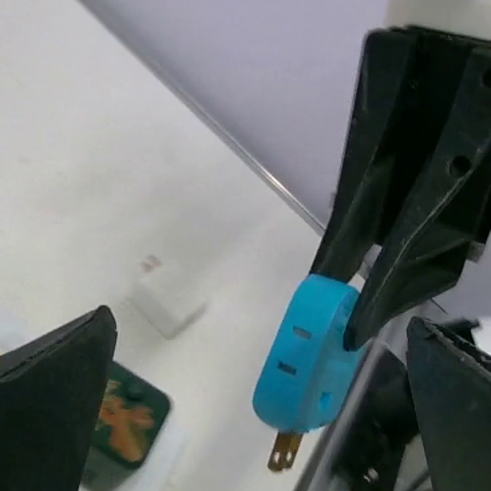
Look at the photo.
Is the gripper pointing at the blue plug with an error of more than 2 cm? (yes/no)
Yes.
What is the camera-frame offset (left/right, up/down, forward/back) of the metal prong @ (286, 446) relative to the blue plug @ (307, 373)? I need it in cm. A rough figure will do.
left by 1 / down by 3 / forward by 2
